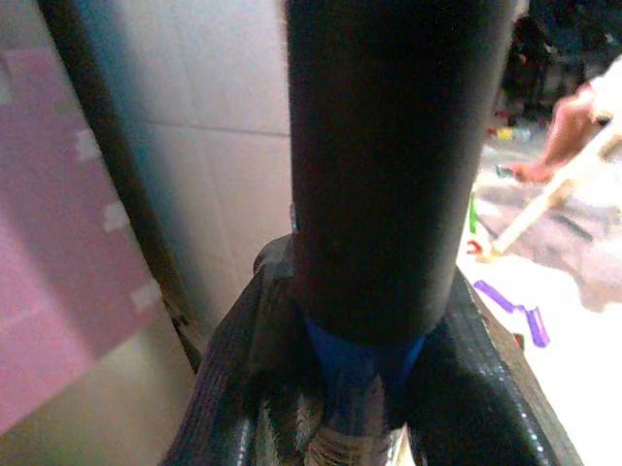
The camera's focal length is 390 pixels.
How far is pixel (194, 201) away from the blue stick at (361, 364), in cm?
54.3 centimeters
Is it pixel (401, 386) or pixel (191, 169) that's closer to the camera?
pixel (401, 386)
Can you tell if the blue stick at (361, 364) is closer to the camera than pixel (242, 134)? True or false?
true
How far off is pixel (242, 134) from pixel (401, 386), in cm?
40.7 centimeters
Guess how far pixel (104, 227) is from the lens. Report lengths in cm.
52.4 centimeters
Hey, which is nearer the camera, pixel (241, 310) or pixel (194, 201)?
pixel (241, 310)
